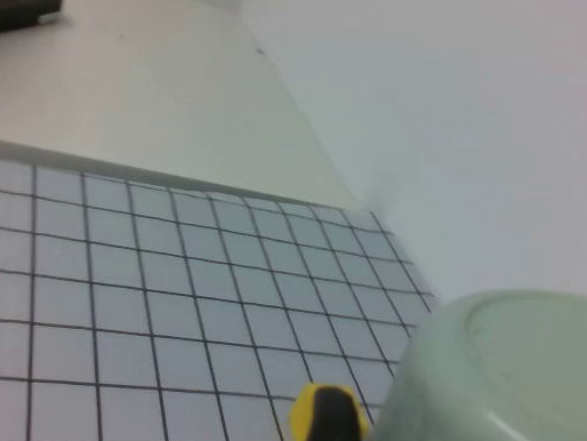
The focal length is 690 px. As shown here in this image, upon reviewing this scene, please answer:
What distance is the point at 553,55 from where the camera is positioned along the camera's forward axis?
1.903 ft

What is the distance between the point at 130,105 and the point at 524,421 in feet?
2.404

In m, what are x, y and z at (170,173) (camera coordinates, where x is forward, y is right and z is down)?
(0.689, -0.123, -0.048)

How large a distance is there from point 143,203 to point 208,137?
19.9cm

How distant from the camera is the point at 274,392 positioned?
1.586 ft

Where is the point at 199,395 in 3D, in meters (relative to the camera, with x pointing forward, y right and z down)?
(0.452, -0.062, 0.117)

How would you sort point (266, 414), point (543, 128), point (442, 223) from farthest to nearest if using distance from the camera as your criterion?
point (442, 223)
point (543, 128)
point (266, 414)

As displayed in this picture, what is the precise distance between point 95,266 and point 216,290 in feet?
0.318

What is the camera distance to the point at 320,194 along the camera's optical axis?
78.7cm

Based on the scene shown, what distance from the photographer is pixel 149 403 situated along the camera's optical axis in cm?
42.7

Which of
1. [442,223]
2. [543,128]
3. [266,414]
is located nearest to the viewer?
[266,414]

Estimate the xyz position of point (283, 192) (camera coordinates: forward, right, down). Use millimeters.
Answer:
(756, -11, -31)

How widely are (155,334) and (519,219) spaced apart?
12.38 inches

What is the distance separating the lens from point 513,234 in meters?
0.591

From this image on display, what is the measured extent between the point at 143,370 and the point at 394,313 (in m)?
0.267

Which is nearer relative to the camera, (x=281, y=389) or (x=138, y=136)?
(x=281, y=389)

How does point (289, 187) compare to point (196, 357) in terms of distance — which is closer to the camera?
point (196, 357)

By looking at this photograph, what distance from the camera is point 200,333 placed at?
1.645 feet

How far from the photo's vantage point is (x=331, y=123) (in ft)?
2.890

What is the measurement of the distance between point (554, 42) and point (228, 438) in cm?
40.8

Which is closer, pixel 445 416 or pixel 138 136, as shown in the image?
pixel 445 416

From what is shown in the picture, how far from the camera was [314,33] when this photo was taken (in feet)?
3.138

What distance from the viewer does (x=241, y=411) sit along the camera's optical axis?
45.6 cm
